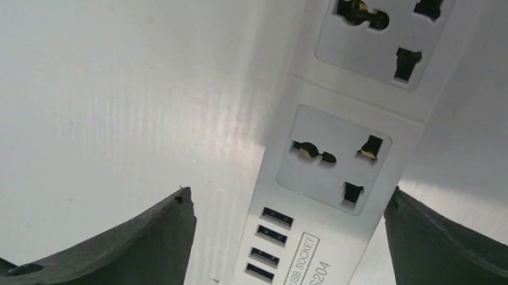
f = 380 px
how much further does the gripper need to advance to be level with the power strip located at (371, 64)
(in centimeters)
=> Roughly 1.4 cm.
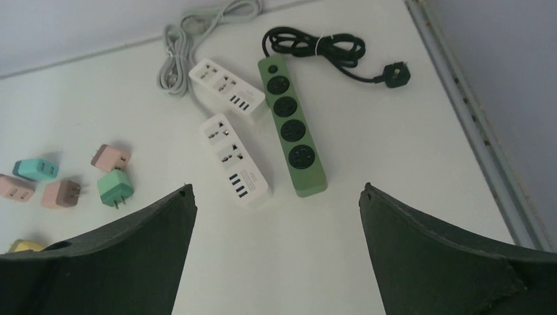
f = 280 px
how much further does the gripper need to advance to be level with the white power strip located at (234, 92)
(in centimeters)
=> Roughly 29.6 cm.
